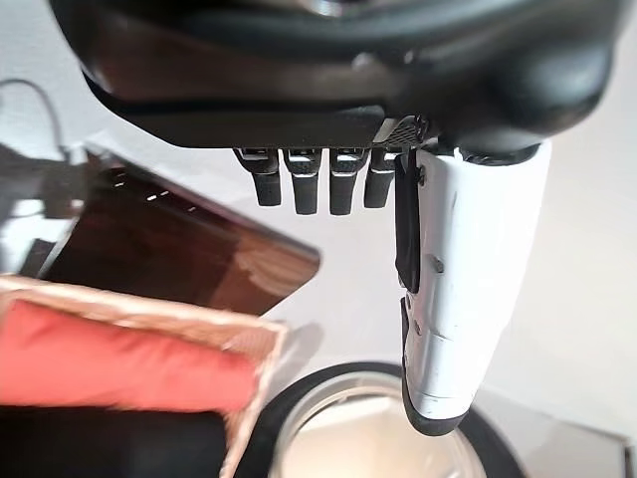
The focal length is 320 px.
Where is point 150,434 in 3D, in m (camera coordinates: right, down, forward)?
(-0.165, 0.189, 0.307)

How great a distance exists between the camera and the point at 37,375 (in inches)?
9.21

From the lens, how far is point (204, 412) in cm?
34.8

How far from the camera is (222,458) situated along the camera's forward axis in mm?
356

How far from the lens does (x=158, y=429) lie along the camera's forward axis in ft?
1.027

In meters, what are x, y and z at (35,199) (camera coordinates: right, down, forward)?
(-0.385, -0.046, 0.432)

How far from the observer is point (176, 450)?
12.57 inches

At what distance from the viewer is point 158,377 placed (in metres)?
0.301

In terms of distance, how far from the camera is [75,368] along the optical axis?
0.251 m

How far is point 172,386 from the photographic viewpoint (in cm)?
31.2

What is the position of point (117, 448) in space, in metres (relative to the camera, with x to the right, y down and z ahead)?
(-0.182, 0.188, 0.285)

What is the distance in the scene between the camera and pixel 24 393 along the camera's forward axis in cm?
23.1
